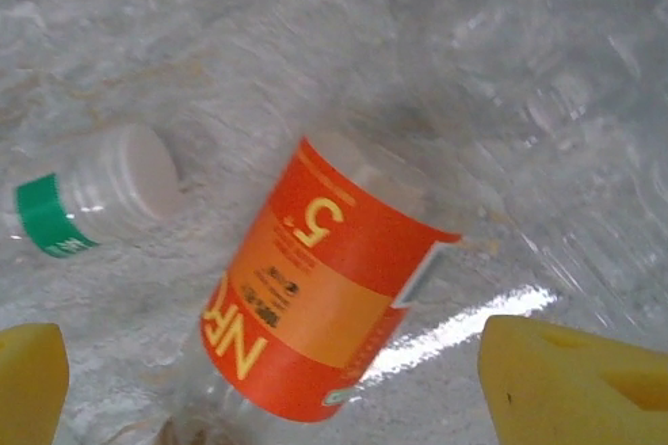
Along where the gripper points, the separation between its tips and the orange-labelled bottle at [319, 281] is 5 centimeters.
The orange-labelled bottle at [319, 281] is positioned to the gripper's right.
